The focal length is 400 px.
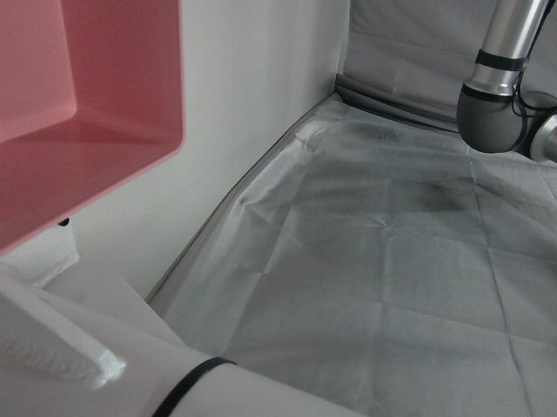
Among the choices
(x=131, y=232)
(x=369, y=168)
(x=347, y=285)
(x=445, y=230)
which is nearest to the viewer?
(x=131, y=232)

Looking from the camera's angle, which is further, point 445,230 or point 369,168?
point 369,168

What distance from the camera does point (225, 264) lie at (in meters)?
0.608

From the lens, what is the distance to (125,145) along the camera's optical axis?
325 mm

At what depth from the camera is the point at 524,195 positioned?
0.824 m

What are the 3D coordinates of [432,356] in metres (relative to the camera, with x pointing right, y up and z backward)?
(0.185, -0.180, -0.487)

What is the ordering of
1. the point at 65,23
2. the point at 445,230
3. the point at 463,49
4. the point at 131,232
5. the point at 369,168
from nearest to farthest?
the point at 65,23 → the point at 131,232 → the point at 445,230 → the point at 369,168 → the point at 463,49

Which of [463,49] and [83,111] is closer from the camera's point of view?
[83,111]

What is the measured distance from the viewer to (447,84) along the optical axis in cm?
108.5

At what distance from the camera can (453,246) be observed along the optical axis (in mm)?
669

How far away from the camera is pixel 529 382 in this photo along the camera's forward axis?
1.528 ft

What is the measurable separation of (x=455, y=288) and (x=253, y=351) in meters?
0.309

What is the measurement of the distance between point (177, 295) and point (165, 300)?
0.017m

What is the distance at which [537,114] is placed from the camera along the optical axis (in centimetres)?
67.9

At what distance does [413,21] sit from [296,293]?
83.2 centimetres

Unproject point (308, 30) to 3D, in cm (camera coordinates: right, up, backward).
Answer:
(5.8, 36.2, -81.6)

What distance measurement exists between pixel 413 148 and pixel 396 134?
74mm

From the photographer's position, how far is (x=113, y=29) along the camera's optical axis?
0.305 meters

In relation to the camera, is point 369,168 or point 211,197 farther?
point 369,168

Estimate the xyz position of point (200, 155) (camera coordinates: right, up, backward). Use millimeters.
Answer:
(-113, 75, -575)

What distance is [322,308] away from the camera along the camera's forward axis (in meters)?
0.544

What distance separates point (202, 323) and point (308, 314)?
14.0 cm

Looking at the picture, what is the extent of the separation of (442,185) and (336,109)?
36.2 centimetres
